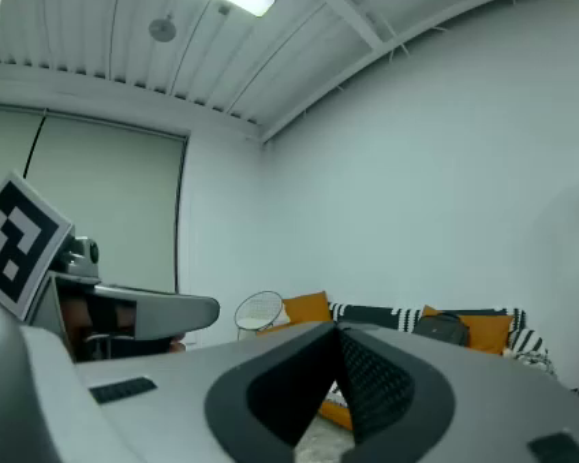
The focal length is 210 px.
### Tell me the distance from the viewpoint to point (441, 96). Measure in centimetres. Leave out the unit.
103.5

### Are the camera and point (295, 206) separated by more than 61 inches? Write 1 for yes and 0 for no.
1

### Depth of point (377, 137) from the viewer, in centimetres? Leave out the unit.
148.1

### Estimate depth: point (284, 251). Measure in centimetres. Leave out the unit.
240.2

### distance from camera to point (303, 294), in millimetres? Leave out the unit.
2104

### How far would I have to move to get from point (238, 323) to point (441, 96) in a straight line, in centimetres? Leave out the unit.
277.7

